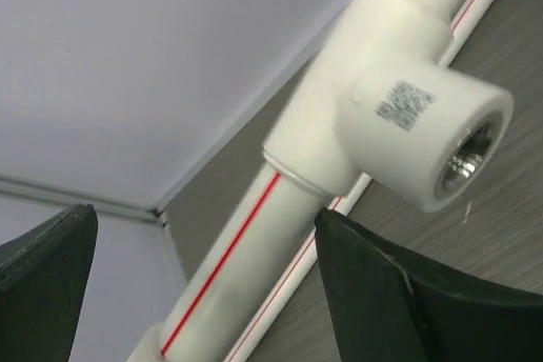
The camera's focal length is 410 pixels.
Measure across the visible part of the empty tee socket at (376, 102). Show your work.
Real size ≈ 5.8 cm
Edge pixels: (312, 64), (483, 167)
Size in the image = √((483 − 312)² + (167 − 64)²) = 200 px
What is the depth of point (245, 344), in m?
0.576
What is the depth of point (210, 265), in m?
0.153
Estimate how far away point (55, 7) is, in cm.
50.7
